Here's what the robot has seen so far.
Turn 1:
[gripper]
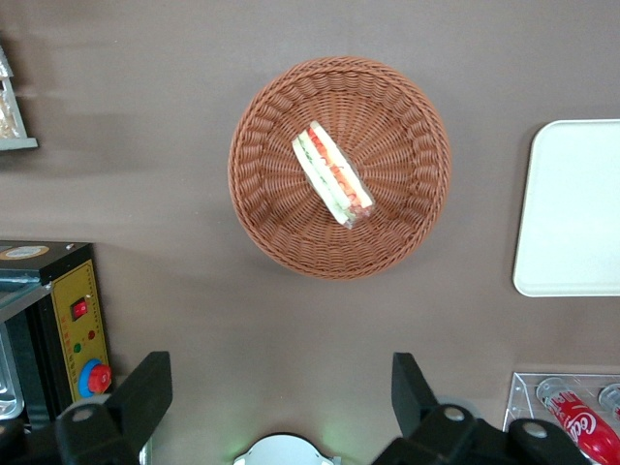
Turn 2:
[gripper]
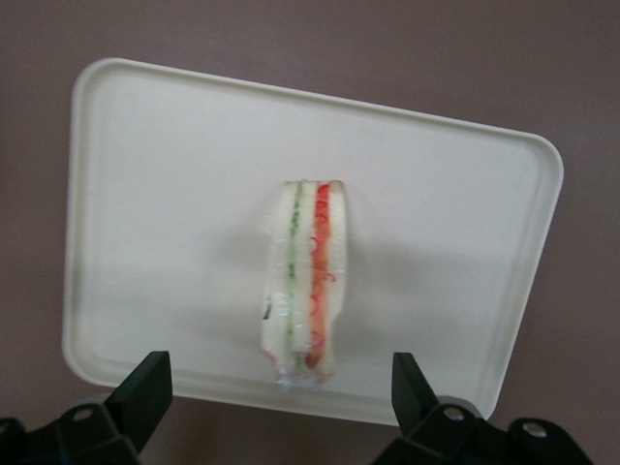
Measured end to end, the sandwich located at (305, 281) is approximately 151 mm.
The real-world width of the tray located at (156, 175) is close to 273 mm.
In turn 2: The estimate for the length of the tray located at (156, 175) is 392 mm.
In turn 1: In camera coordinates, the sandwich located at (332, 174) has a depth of 455 mm.
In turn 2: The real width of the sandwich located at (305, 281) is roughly 56 mm.
